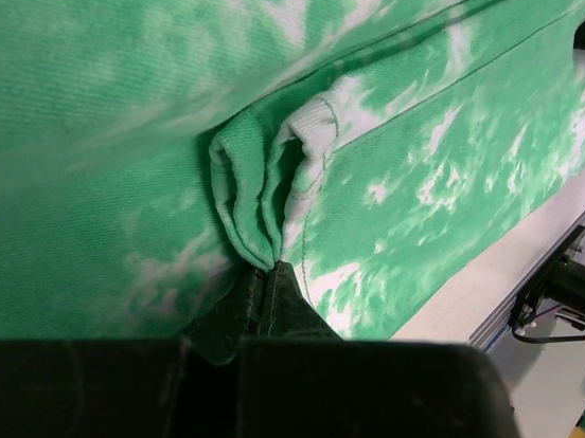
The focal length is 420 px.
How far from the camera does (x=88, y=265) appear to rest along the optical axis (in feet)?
0.343

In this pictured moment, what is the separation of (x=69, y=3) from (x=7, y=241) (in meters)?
0.052

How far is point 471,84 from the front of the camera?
181 mm

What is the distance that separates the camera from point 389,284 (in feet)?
0.693

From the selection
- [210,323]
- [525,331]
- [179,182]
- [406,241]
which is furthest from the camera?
[525,331]

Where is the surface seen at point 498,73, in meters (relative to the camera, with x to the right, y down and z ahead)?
(0.096, -0.068, 0.194)

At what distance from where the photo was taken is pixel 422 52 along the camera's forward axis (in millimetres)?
144

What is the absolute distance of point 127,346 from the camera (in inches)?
1.34

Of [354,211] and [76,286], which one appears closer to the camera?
[76,286]

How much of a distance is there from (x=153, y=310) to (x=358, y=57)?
0.340ft

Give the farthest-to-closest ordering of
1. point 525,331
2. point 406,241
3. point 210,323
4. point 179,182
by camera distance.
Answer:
point 525,331, point 406,241, point 179,182, point 210,323

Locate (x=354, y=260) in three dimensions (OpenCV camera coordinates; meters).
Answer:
(0.027, 0.018, 0.181)

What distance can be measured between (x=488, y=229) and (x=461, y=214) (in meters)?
0.046

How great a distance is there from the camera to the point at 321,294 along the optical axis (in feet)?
0.576

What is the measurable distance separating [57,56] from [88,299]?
0.062m

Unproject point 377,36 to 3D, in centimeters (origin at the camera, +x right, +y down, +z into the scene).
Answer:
(2.8, -6.0, 13.8)

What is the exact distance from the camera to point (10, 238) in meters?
0.090

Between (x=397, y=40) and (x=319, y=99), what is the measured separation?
0.048m

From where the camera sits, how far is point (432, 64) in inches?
5.87

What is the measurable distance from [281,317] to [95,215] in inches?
2.05

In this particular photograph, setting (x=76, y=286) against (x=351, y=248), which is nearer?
(x=76, y=286)

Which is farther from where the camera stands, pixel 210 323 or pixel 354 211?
pixel 354 211

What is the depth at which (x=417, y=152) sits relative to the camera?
0.574ft
